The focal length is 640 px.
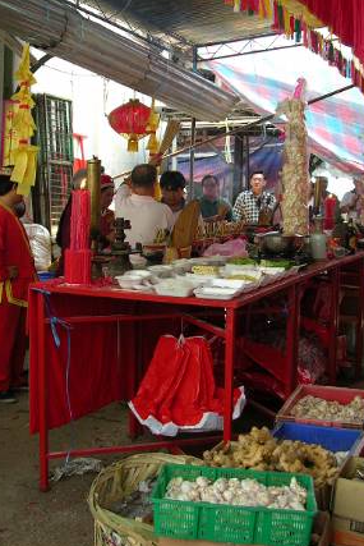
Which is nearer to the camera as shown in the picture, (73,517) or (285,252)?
(73,517)

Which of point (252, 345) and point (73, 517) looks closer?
point (73, 517)

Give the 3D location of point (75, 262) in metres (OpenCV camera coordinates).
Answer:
(-0.57, -0.06, 3.45)

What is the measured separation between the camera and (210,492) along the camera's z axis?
213 cm

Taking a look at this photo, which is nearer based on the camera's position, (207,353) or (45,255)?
(207,353)

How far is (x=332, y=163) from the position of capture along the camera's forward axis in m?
10.6

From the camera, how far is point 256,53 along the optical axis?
11.1 m

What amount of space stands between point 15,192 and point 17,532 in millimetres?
2679

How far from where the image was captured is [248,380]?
4747mm

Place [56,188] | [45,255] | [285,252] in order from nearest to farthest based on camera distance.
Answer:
1. [285,252]
2. [45,255]
3. [56,188]

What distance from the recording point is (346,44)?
5.27 meters

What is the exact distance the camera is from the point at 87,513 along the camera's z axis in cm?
331

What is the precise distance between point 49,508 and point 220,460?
1.34 metres

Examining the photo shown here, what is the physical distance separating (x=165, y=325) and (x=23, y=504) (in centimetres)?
160

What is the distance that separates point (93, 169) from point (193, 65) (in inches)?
323

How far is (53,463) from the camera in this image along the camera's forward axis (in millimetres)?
3899

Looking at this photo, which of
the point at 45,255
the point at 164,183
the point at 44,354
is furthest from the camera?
the point at 45,255

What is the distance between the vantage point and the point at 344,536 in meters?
2.20

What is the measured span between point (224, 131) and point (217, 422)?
1173cm

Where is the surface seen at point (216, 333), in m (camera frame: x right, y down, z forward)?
(0.17, 0.30, 3.27)

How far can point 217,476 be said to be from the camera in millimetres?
2287

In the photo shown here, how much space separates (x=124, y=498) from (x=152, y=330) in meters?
1.64

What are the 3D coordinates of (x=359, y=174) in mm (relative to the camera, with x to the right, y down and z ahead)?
(2893, -1607, 10545)
